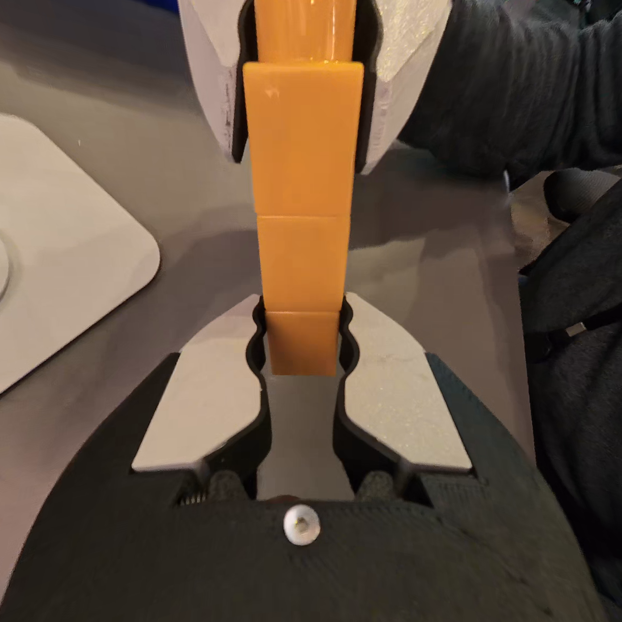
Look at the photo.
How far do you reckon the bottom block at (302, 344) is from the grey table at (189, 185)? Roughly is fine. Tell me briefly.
201 mm or so.
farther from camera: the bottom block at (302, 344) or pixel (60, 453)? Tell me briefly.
Pixel (60, 453) sits farther back.
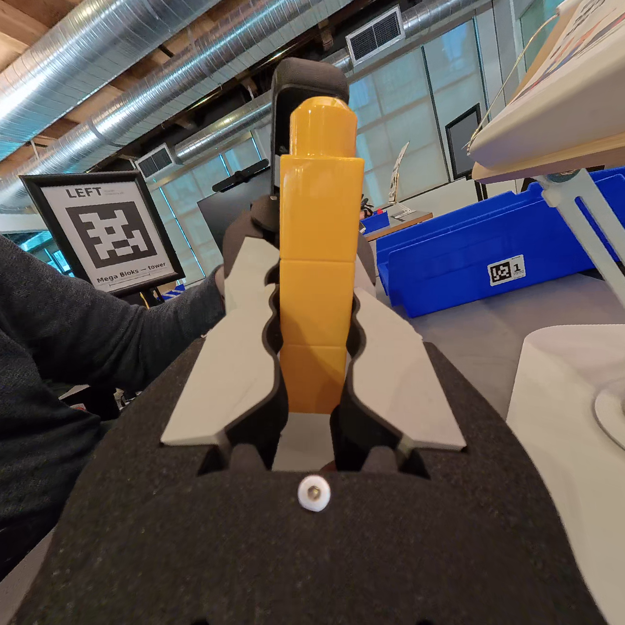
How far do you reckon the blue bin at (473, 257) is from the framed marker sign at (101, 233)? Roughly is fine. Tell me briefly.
837 mm or so.
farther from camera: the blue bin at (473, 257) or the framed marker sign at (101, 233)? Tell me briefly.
The framed marker sign sits farther back.
